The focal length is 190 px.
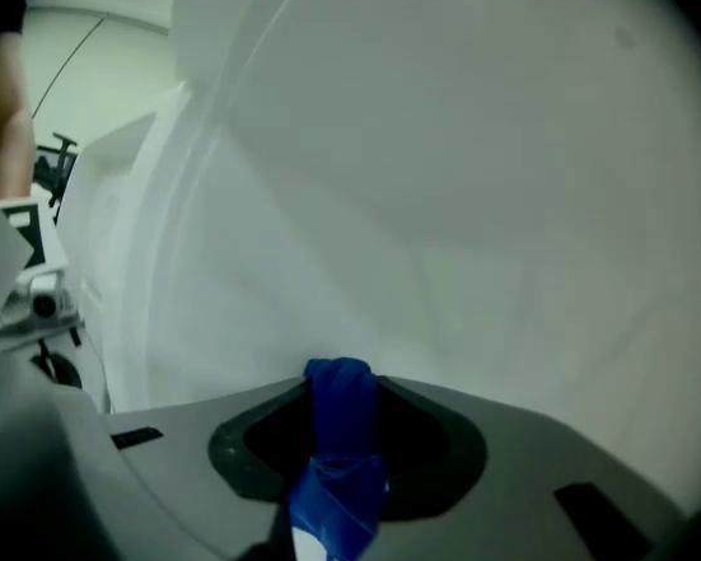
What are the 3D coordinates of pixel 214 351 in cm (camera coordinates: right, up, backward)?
(-6.9, -3.6, -8.1)

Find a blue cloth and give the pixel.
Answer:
(341, 467)

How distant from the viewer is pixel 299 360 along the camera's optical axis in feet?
0.375

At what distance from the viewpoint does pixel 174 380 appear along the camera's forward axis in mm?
68

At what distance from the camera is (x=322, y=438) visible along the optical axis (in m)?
0.084

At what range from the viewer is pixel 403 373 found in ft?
0.490

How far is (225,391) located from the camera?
86mm

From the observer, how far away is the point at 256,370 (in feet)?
0.318

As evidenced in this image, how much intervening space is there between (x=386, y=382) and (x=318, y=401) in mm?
37

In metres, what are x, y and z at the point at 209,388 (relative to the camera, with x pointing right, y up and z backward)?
(-0.075, -0.058, -0.080)

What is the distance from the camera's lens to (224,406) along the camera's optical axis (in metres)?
0.058

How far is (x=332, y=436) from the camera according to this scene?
0.084 m

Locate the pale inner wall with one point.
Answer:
(470, 219)

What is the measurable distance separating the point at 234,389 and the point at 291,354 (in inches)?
1.56
